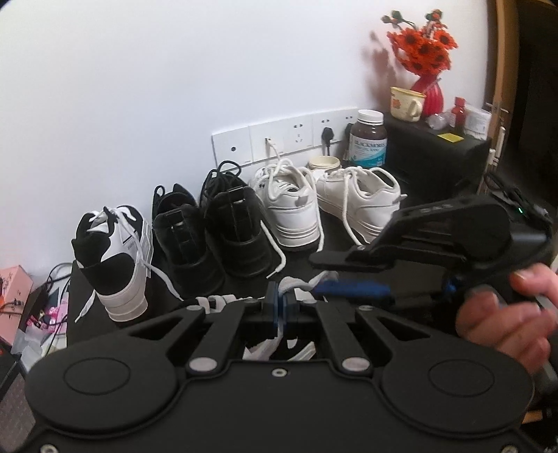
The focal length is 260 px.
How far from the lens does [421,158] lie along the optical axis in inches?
22.51

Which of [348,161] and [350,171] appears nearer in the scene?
[350,171]

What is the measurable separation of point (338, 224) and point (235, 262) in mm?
224

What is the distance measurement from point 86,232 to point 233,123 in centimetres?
38.4

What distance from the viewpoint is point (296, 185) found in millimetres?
483

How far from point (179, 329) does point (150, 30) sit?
53.3 centimetres

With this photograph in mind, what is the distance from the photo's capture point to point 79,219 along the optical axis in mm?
460

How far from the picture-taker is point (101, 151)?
43.0 cm

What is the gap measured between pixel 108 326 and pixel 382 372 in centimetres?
44.1

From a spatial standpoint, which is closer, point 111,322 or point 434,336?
point 434,336

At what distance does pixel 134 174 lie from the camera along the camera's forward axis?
48.8cm

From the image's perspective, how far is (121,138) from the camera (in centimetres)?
43.9

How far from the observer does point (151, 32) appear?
347 mm

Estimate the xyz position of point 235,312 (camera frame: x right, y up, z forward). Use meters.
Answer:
(-0.017, -0.032, 0.094)

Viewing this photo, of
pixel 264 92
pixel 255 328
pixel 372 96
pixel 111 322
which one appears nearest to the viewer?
pixel 255 328

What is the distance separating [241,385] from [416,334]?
0.057 m

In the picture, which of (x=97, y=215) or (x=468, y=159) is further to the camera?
(x=468, y=159)

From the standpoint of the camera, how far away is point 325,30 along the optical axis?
52.0 centimetres

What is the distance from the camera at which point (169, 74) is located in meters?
0.422

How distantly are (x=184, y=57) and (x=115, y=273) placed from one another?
422 millimetres

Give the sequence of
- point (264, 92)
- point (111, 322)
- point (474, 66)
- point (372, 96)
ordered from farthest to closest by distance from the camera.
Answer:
point (474, 66) → point (372, 96) → point (264, 92) → point (111, 322)

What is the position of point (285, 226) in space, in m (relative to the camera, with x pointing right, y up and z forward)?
(0.010, 0.000, 0.443)

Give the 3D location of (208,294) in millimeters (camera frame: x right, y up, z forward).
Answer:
(-113, -108, 394)
